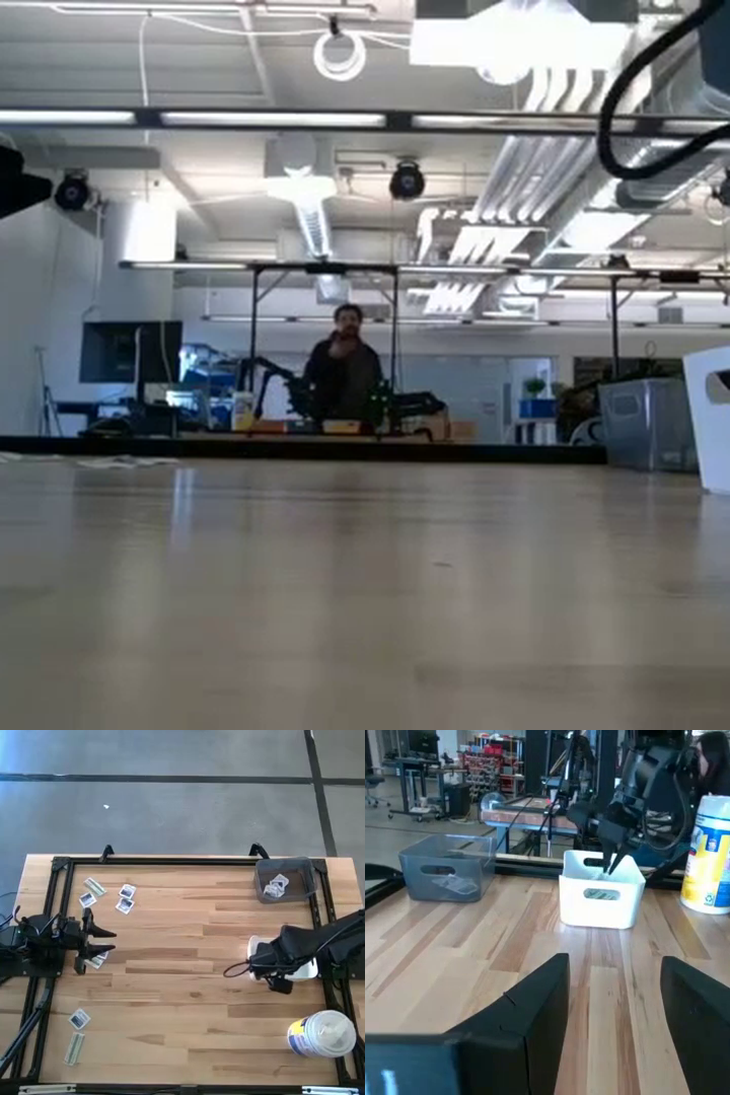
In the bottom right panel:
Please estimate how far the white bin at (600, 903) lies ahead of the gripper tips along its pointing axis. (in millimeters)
401mm
